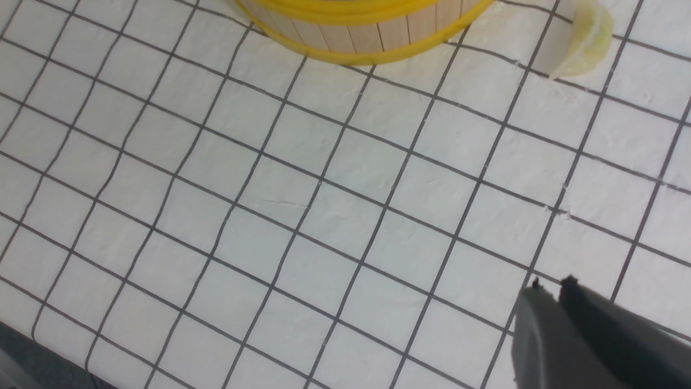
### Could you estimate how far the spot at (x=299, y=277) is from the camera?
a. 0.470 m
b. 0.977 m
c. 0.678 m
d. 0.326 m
d.

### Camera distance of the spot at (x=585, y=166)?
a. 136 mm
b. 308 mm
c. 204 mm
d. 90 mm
b.

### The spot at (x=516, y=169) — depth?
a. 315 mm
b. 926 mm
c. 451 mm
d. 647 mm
a.

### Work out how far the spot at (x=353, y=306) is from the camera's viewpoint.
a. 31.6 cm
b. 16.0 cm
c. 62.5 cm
a.

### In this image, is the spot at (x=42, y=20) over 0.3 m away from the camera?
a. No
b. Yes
b.

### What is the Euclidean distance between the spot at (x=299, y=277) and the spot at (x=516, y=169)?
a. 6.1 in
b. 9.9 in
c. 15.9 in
a.

